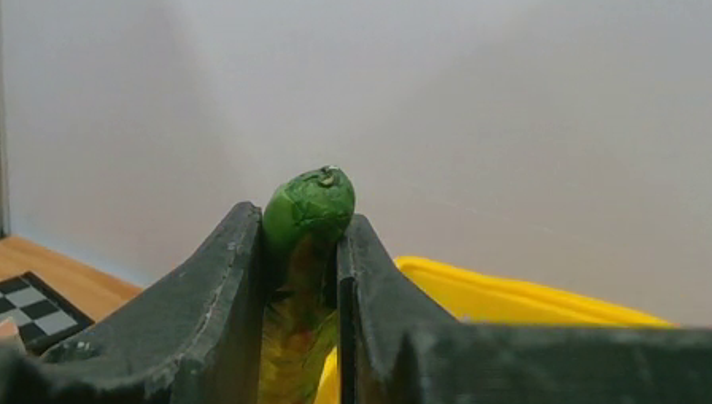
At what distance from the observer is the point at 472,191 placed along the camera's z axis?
0.722 m

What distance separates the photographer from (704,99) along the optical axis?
1.993 feet

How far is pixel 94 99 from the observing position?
90.9 cm

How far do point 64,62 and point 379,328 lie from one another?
3.099 feet

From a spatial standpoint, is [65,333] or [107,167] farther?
[107,167]

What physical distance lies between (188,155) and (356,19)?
294 millimetres

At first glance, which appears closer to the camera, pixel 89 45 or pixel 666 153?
pixel 666 153

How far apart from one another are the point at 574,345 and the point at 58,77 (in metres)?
1.003

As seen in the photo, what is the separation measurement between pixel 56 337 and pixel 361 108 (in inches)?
16.75

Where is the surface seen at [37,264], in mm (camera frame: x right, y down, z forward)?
(-460, 89, 973)

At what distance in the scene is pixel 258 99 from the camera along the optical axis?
800mm

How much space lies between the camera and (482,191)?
2.355 ft

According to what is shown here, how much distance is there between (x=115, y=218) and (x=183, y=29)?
0.991ft

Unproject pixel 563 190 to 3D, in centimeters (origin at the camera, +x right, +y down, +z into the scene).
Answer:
(20.4, -1.3, 68.3)

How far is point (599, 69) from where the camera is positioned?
2.083ft

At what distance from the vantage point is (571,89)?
0.651 m

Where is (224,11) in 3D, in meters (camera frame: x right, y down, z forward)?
(-0.155, -0.224, 0.782)

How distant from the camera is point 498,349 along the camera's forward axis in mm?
35

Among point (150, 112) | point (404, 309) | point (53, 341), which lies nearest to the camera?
point (404, 309)

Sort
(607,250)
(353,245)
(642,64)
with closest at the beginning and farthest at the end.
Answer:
1. (353,245)
2. (642,64)
3. (607,250)

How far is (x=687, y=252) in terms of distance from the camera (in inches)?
25.71

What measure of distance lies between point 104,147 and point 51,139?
0.101 meters

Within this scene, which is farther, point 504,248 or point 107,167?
point 107,167
